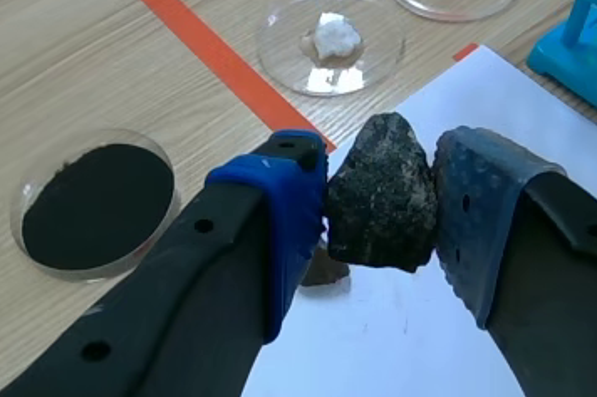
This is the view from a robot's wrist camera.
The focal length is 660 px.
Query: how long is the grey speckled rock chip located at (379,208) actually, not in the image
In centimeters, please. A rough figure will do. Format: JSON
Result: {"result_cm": 3}
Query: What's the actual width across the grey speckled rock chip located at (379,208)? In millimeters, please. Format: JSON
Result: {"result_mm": 22}
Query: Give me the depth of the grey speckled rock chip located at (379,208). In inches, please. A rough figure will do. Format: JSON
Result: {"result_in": 5}
